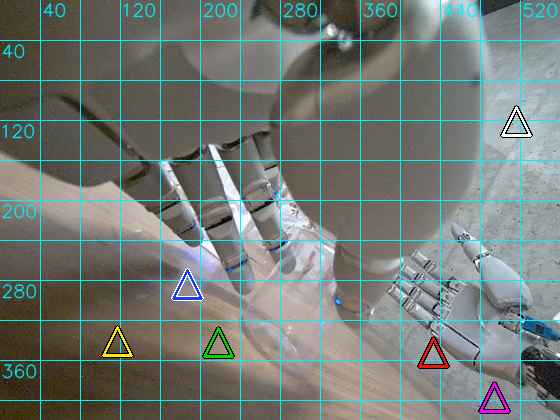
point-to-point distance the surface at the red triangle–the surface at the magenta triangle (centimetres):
14.6
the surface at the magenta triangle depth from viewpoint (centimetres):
59.5
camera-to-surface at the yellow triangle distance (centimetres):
8.1
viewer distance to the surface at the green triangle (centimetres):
12.1
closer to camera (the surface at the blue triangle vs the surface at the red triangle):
surface at the blue triangle
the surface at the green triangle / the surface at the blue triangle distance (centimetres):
4.7
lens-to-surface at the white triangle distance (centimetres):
89.2
